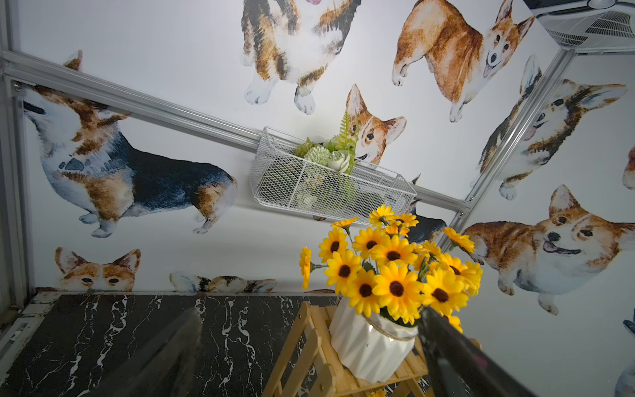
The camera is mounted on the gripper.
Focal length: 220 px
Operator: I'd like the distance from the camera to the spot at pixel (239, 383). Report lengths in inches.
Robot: Estimated at 17.7 in.
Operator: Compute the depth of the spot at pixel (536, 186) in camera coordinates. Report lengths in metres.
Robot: Somewhere near 0.693 m.
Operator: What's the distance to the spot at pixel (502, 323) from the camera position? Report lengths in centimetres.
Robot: 71.7 cm or so.
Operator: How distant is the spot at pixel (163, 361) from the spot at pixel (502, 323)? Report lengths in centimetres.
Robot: It comes to 99.2 cm.
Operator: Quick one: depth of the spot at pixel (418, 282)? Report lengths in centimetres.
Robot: Its depth is about 17.6 cm.
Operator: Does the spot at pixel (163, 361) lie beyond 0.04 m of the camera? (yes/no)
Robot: Yes.
